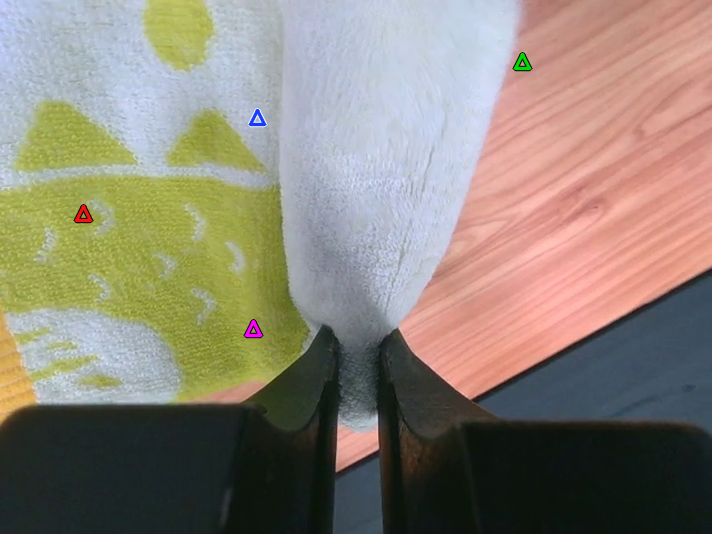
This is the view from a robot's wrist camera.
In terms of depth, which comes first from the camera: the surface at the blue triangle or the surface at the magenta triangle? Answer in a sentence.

Looking at the surface at the blue triangle and the surface at the magenta triangle, what sits nearer the lens is the surface at the blue triangle.

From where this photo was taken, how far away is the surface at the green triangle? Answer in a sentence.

In this image, the depth of the surface at the green triangle is roughly 0.121m.

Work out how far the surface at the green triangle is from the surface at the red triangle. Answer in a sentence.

Going straight from the surface at the green triangle to the surface at the red triangle covers 0.125m.

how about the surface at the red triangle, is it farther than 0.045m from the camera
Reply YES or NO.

YES

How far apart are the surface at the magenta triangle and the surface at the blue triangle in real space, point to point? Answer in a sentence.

The vector from the surface at the magenta triangle to the surface at the blue triangle has a length of 0.062m.

